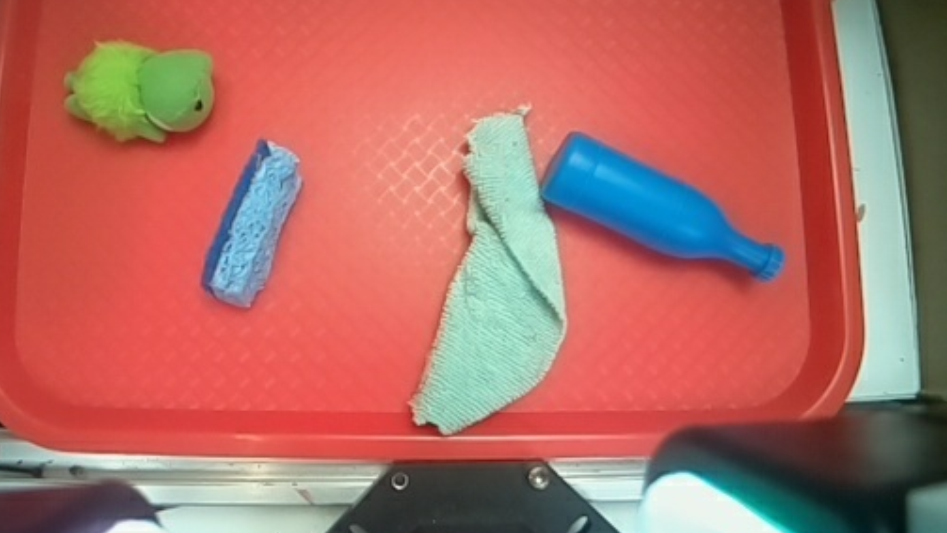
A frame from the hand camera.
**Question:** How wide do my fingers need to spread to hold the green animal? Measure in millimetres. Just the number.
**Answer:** 40

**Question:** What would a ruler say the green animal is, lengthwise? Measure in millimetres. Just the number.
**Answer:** 64

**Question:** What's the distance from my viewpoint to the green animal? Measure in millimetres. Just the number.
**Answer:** 262

